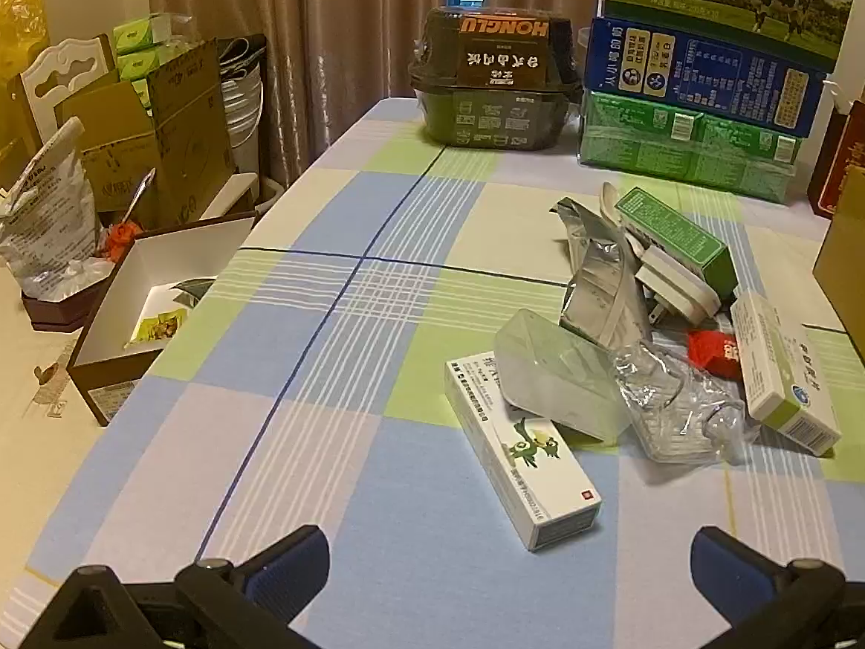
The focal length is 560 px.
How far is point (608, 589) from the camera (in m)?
0.269
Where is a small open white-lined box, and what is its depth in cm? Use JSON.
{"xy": [144, 311], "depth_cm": 78.1}
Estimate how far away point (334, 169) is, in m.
0.578
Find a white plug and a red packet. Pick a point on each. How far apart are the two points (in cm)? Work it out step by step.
White plug: at (679, 288), depth ~ 38.6 cm
Red packet: at (713, 353), depth ~ 37.8 cm
Gap across the image ~ 5.2 cm
Depth gap = 38.6 - 37.8 = 0.8 cm
Straight-line distance = sqrt(gap across the image**2 + depth gap**2) = sqrt(5.2**2 + 0.8**2) = 5.3 cm
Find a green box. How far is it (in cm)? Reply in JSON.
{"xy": [679, 240], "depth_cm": 41.7}
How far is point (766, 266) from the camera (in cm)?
50.4
